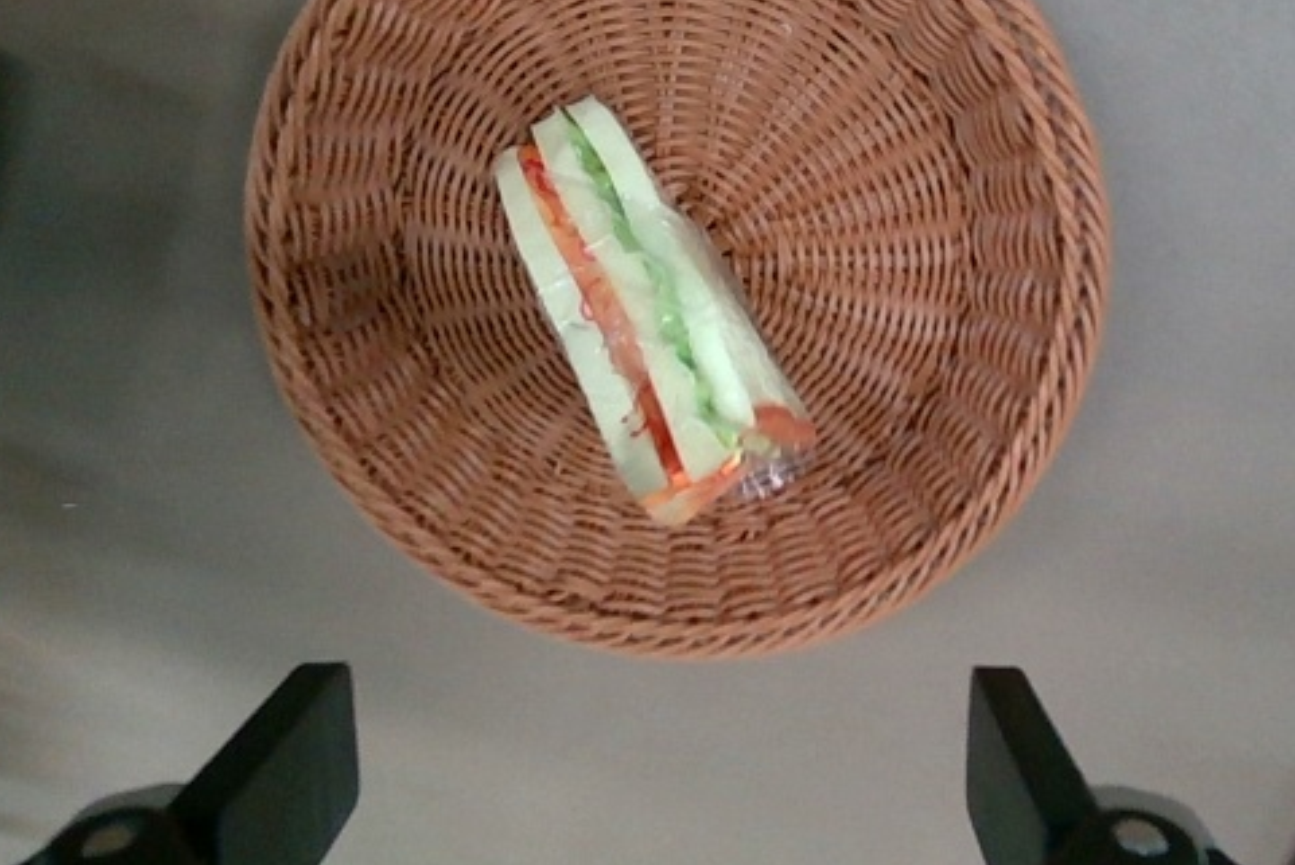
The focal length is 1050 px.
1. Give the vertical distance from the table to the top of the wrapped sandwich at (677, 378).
Its top is 129 mm up.
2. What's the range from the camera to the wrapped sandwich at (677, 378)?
About 301 mm.
